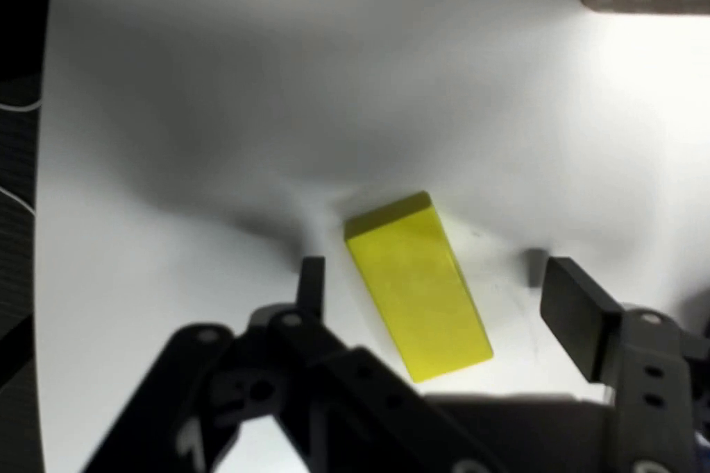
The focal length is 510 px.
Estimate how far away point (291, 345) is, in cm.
11.0
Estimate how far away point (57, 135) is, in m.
0.16
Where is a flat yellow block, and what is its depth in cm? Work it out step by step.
Location: (419, 296)
Endpoints: (382, 207), (451, 372)
Span in pixels = √((451 − 382)² + (372 − 207)²) = 179 px
Real span ≈ 6.0 cm
Distance from the camera = focal length × real span / span in pixels = 510 × 6.0 / 179 = 17.1 cm
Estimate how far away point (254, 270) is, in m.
0.17
